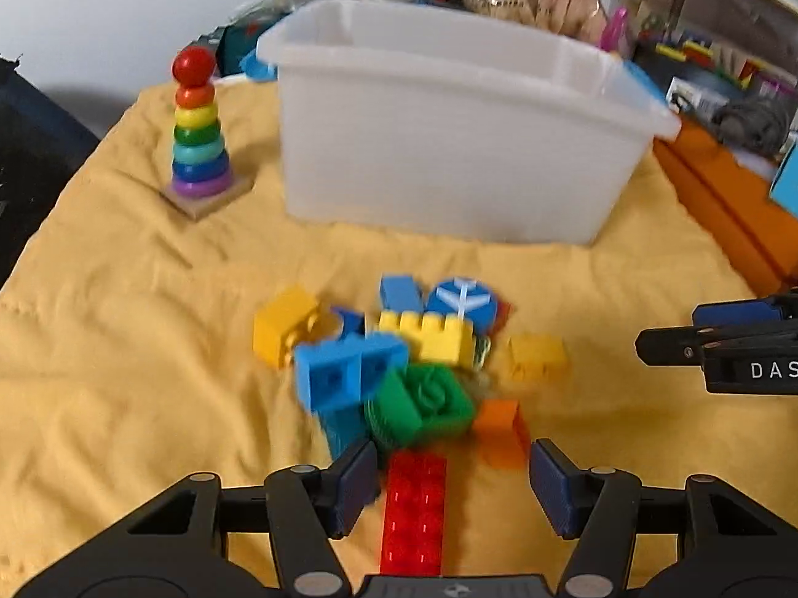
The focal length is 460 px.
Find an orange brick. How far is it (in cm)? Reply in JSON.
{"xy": [502, 431], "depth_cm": 20.0}
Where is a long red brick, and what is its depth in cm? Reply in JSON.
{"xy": [414, 517], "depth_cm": 16.6}
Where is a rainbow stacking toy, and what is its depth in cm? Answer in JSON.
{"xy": [198, 136], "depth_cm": 26.5}
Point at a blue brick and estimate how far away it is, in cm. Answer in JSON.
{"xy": [345, 372], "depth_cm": 18.8}
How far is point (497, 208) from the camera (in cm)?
30.4
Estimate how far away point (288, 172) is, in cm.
27.6
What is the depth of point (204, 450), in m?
0.185
